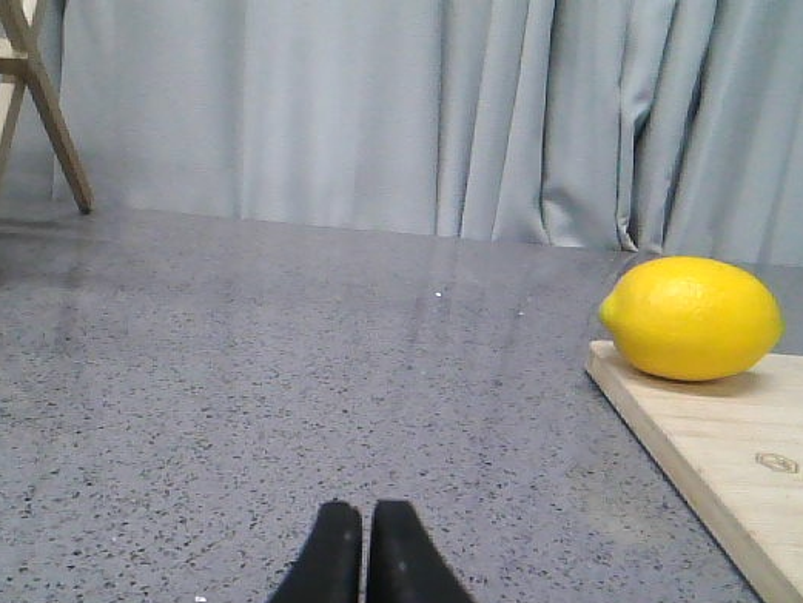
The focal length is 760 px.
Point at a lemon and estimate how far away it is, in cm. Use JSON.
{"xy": [686, 316], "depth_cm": 37.4}
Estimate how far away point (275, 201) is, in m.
0.776
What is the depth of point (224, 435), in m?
0.346
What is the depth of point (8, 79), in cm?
53.0
